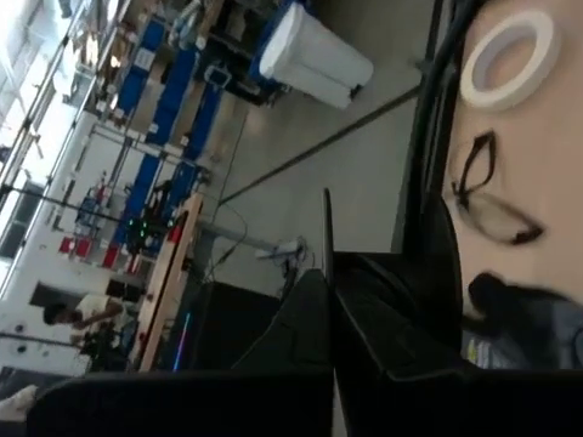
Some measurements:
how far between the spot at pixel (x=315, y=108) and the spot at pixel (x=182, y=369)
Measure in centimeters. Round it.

I'd say 227 cm.

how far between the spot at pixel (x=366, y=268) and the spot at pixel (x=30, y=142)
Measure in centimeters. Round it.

I'd say 546 cm.

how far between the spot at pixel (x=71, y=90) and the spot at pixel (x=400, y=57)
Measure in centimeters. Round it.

I'd say 416 cm.

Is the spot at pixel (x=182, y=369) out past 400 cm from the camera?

No

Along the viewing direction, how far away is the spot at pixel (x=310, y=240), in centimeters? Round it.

The camera is 260 cm from the spot at pixel (x=310, y=240).

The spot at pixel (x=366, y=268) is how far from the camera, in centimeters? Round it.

Depth: 12 cm.

